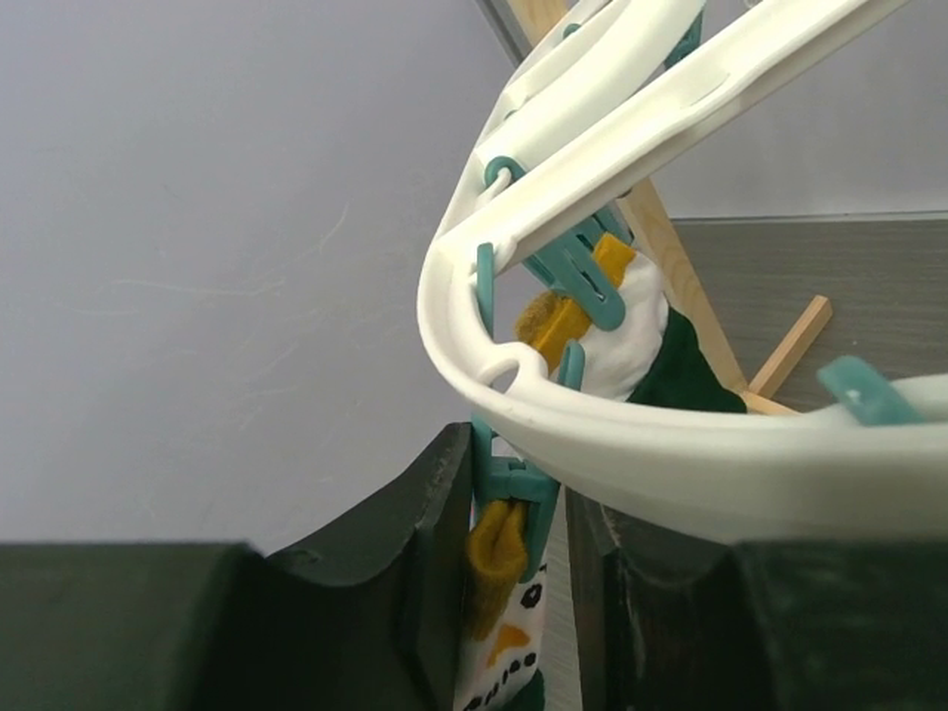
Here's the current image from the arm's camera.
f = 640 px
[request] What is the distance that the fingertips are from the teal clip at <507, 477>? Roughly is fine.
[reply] Around 2cm to the teal clip at <507, 477>.
